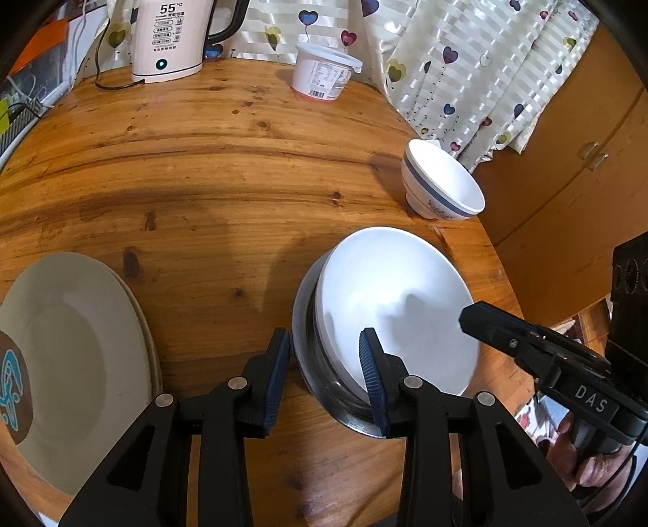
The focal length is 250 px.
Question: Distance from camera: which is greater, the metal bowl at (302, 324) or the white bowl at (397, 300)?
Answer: white bowl

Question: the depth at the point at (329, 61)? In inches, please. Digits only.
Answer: 11.1

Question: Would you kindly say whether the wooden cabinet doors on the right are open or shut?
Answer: The wooden cabinet doors are shut.

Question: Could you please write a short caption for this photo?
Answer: Black robotic grippers reach over a wooden table set with bowls, plates, a small tub and a kettle.

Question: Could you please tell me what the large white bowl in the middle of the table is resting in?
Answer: A metal bowl.

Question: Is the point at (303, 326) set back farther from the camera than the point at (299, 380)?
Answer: no

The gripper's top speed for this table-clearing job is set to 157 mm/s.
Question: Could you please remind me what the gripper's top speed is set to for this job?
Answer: The gripper's top speed is set to 157 mm/s.

